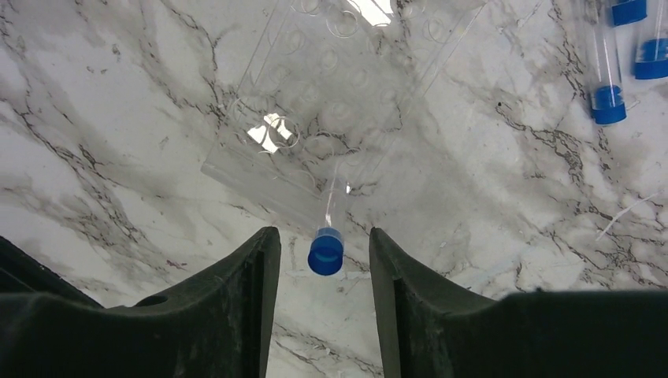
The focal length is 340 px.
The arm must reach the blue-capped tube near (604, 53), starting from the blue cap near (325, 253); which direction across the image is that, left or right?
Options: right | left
right

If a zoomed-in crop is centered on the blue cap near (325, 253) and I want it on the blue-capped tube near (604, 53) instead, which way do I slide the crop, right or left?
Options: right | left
right

